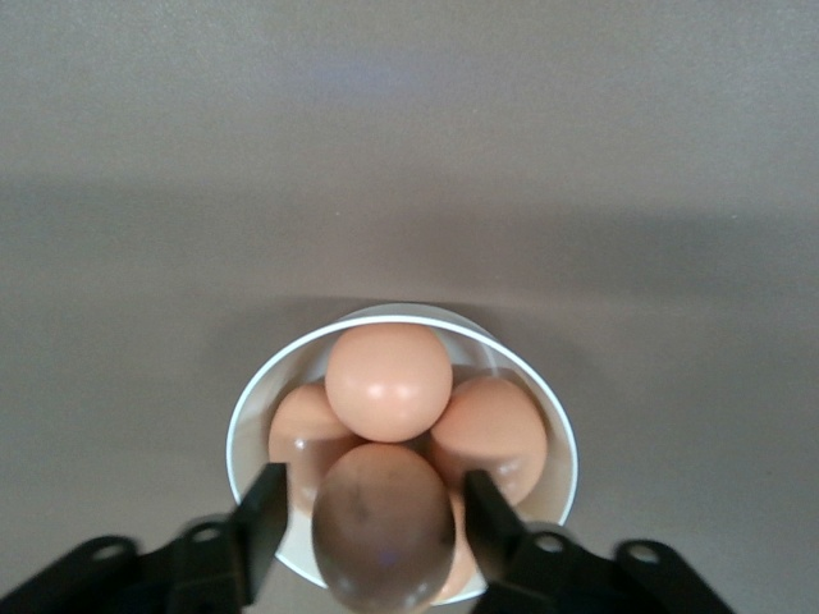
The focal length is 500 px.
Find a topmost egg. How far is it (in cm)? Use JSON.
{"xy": [380, 534], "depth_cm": 13.0}
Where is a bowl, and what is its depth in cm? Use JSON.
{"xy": [251, 412], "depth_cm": 17.2}
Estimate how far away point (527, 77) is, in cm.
16.3
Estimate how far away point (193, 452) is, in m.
0.222
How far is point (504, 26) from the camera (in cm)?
15.8
